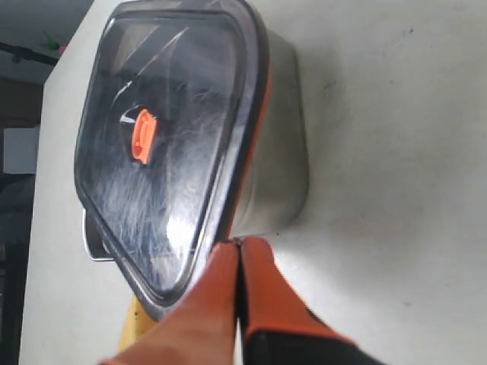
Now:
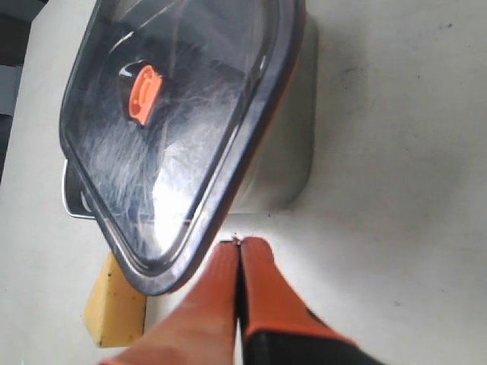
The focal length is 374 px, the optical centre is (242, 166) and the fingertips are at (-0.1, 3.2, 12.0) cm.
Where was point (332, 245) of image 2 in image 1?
[339, 255]
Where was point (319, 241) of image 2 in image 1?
[326, 252]
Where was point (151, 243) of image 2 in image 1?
[163, 274]
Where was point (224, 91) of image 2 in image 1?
[209, 122]
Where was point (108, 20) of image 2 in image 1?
[107, 73]
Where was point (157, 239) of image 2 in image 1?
[168, 270]
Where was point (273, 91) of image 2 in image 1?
[250, 114]
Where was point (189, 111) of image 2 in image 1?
[182, 145]
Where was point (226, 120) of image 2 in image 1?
[214, 148]
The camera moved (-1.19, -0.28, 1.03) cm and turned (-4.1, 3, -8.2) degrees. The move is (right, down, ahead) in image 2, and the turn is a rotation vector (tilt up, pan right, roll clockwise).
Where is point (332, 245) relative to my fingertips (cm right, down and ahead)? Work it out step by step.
In image 1: (339, 255)
Lens distortion: small
Without the rotation = (339, 255) rotated by (4.1, -3, 8.2) degrees = (306, 238)
Disparity in x = 306 - 332 = -26 px
Pixels from centre = 306 - 242 = 64 px
Depth = (focal length * move right - pixels from centre * move ahead) / disparity = (374 * (-1.19) - 64 * 1.03) / (-26) = (-445.06 - 65.92) / (-26) = -510.98 / (-26) = 19.7 cm
Right of the camera = (x - centre x) * depth / focal length = (332 - 242) * 19.7 / 374 = 4.7 cm
Down from the camera = (y - centre y) * depth / focal length = (245 - 166) * 19.7 / 374 = 4.2 cm
Offset = (right, down, depth) - fingertips = (4.7, 4.2, 19.7) - (-0.1, 3.2, 12.0) = (4.8, 1.0, 7.7) cm
Between the fingers? no
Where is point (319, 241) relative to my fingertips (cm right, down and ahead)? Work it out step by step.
In image 1: (326, 252)
Lens distortion: small
Without the rotation = (326, 252) rotated by (4.1, -3, 8.2) degrees = (294, 233)
Disparity in x = 294 - 319 = -25 px
Pixels from centre = 294 - 242 = 52 px
Depth = (focal length * move right - pixels from centre * move ahead) / disparity = (374 * (-1.19) - 52 * 1.03) / (-25) = (-445.06 - 53.56) / (-25) = -498.62 / (-25) = 19.9 cm
Right of the camera = (x - centre x) * depth / focal length = (319 - 242) * 19.9 / 374 = 4.1 cm
Down from the camera = (y - centre y) * depth / focal length = (241 - 166) * 19.9 / 374 = 4.0 cm
Offset = (right, down, depth) - fingertips = (4.1, 4.0, 19.9) - (-0.1, 3.2, 12.0) = (4.2, 0.8, 7.9) cm
Between the fingers? no
